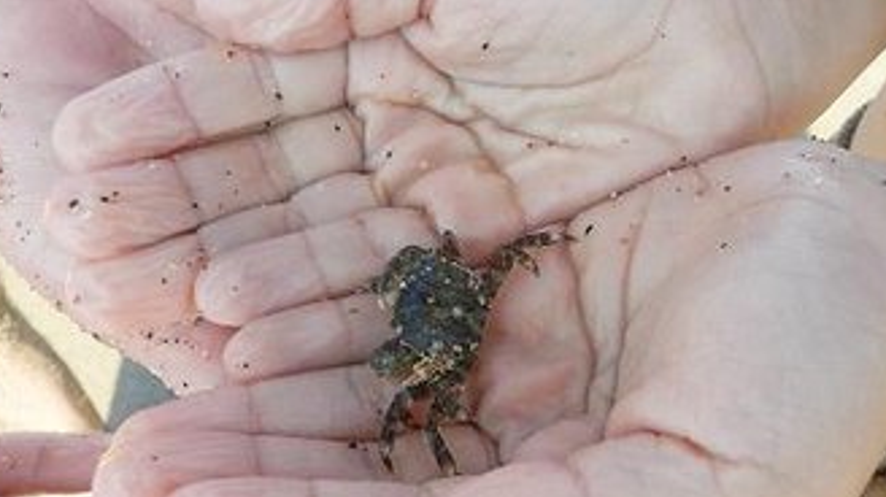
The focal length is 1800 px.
Comparing pixel column 395, row 463 with pixel column 441, row 166, the nearer to the camera is pixel column 395, row 463.
Along the camera's viewing axis, the small crab at column 438, row 330 is 0.264 m out.
The small crab at column 438, row 330 lies at a distance from pixel column 341, row 71 of about 0.059 m.
The distance from the camera to pixel column 465, row 125 is 0.300 m.
